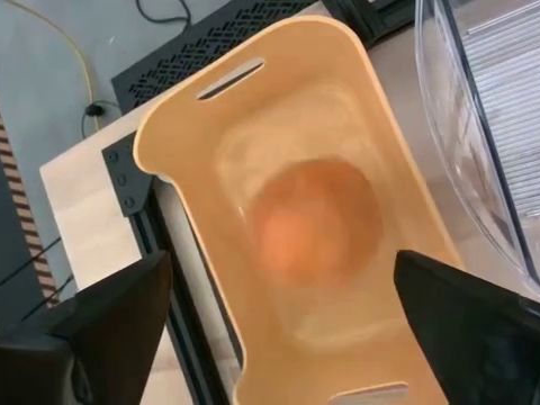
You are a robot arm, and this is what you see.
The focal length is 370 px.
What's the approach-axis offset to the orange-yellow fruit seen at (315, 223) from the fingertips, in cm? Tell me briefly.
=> The approach depth from the fingertips to the orange-yellow fruit seen at (315, 223) is about 15cm.
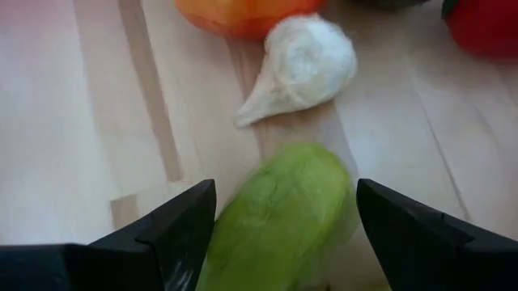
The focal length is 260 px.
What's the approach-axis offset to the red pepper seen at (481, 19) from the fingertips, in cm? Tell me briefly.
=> The approach depth from the fingertips to the red pepper seen at (481, 19) is about 2cm.
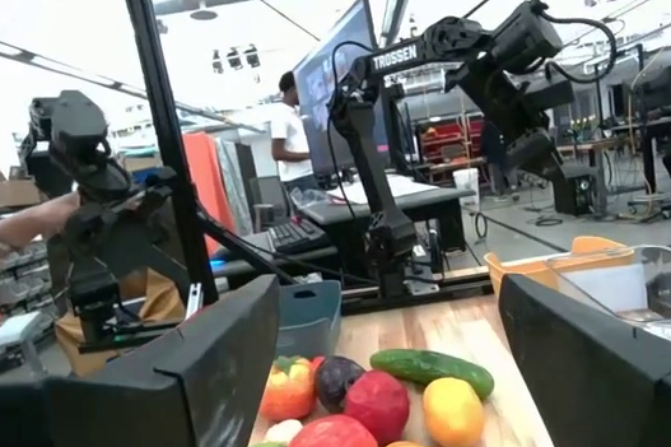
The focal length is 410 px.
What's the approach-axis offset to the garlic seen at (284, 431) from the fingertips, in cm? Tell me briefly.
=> The approach depth from the fingertips to the garlic seen at (284, 431) is about 22cm.
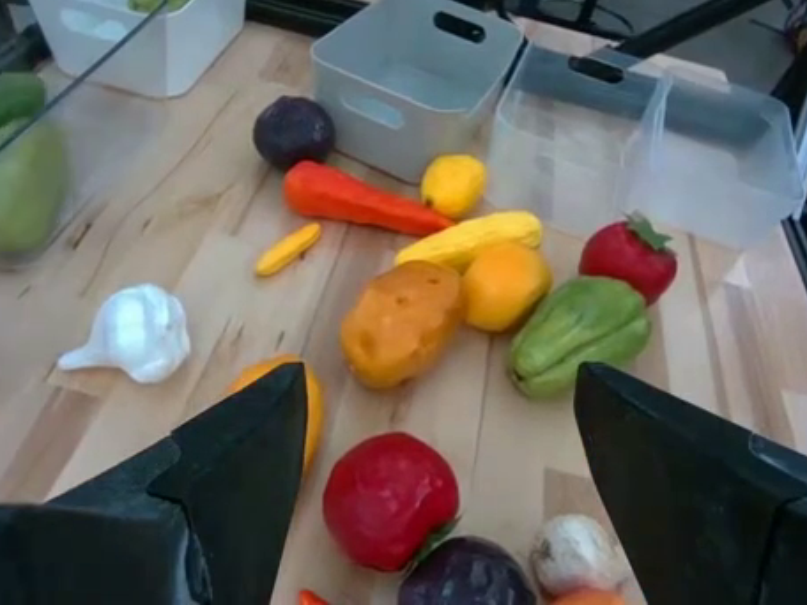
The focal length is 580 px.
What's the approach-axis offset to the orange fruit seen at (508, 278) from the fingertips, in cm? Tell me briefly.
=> The approach depth from the fingertips to the orange fruit seen at (508, 278) is about 27cm.
